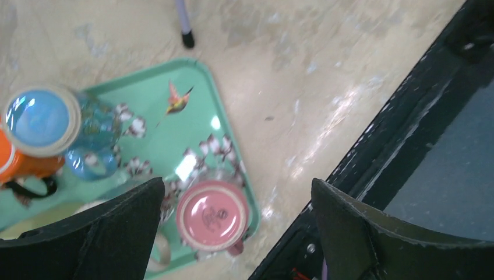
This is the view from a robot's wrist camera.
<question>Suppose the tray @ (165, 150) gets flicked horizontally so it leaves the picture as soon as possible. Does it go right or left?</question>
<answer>left</answer>
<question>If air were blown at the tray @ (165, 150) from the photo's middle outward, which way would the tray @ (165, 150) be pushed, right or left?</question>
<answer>left</answer>
